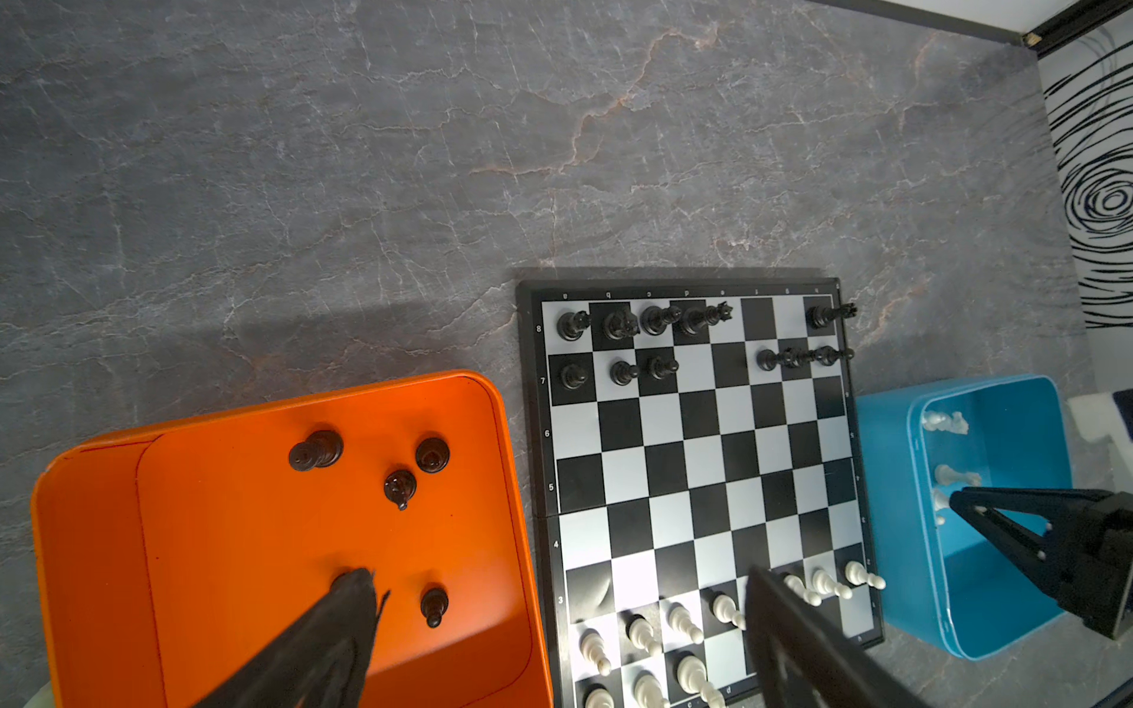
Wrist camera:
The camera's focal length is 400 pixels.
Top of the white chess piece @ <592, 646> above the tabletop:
1.4 inches
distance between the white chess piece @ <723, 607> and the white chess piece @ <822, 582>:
3.6 inches
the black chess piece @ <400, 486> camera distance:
8.7 inches
